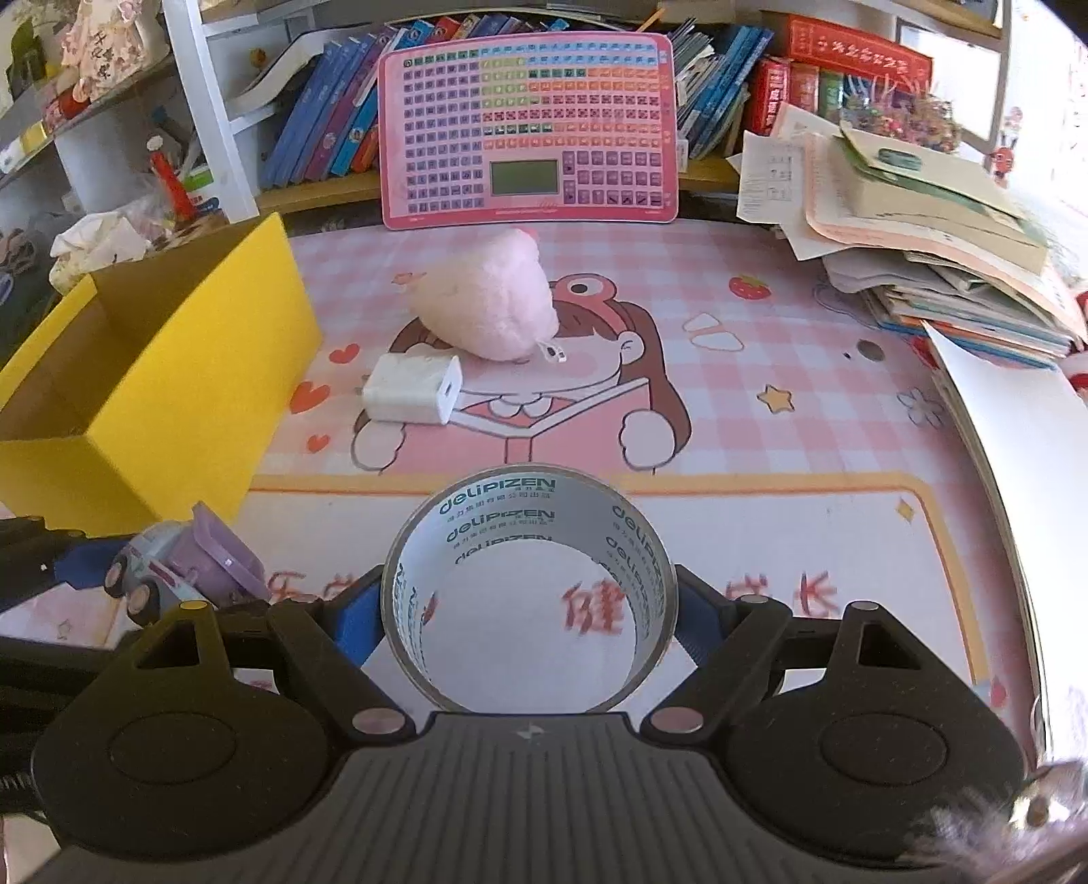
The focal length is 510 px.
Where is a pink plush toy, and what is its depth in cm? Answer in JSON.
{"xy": [485, 302], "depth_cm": 29.3}
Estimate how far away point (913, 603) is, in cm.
20.0
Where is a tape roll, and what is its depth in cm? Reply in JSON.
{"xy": [538, 502], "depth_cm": 15.1}
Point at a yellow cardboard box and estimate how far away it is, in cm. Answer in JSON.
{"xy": [141, 403], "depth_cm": 19.3}
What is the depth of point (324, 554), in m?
0.254
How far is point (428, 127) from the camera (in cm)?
45.3
